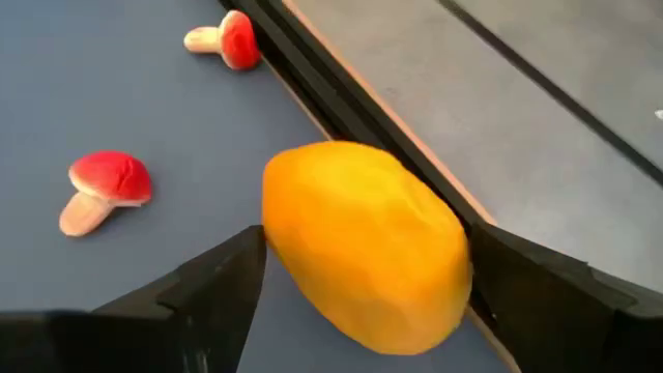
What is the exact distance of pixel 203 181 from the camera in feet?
0.498

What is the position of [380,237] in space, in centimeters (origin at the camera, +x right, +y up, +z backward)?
(1.3, -1.3, -8.7)

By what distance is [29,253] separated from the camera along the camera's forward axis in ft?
0.438

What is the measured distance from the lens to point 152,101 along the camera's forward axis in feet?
0.552

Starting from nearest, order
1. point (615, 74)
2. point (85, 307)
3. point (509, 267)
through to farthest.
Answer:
point (509, 267) < point (85, 307) < point (615, 74)

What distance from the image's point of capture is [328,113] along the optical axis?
15.7 cm

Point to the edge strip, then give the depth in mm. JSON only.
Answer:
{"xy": [342, 98], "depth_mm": 158}

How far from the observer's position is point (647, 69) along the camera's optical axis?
126.4 cm

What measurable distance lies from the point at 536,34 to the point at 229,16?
1515 millimetres

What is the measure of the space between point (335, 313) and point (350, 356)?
3.7 cm

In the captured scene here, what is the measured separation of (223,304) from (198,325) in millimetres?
10

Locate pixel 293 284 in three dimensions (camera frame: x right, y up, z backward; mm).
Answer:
(-15, -40, -135)

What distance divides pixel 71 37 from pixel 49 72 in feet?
0.082

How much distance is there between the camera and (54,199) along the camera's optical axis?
14.4 centimetres

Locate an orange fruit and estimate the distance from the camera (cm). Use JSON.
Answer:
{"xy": [362, 244], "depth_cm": 8.7}

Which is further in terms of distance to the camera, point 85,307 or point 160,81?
point 160,81

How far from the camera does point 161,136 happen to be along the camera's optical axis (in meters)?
0.160

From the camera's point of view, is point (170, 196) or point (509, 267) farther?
point (170, 196)

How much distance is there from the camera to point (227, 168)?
0.155 meters
